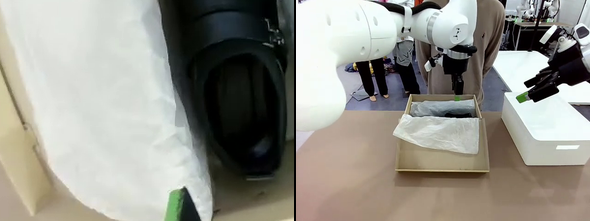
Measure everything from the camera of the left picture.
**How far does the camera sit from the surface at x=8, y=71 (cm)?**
35.7cm

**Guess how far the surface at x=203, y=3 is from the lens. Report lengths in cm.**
22.3cm

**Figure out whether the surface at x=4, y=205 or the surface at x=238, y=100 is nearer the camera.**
The surface at x=238, y=100

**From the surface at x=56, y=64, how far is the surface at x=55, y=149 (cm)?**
9.7cm

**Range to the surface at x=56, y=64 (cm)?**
26.9cm

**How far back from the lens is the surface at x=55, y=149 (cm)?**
33.0cm

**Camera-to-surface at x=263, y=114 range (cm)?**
25.7cm

